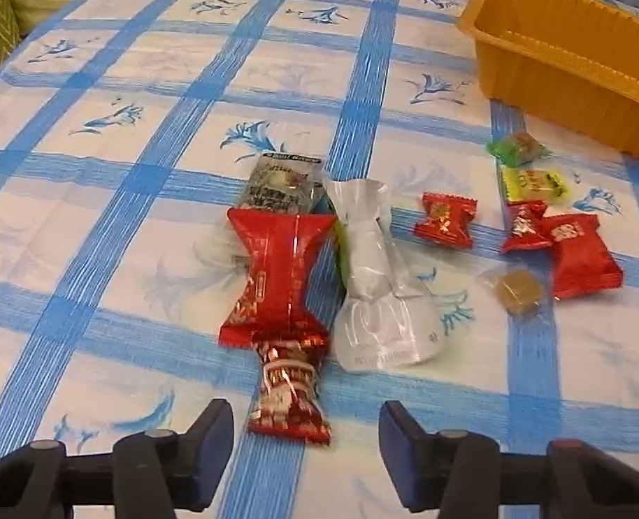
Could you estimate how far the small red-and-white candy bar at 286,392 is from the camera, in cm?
21.0cm, roughly.

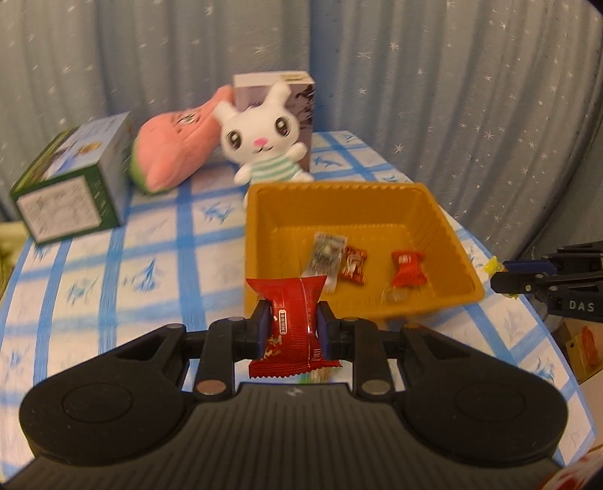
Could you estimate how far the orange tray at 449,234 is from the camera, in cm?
33.8cm, roughly.

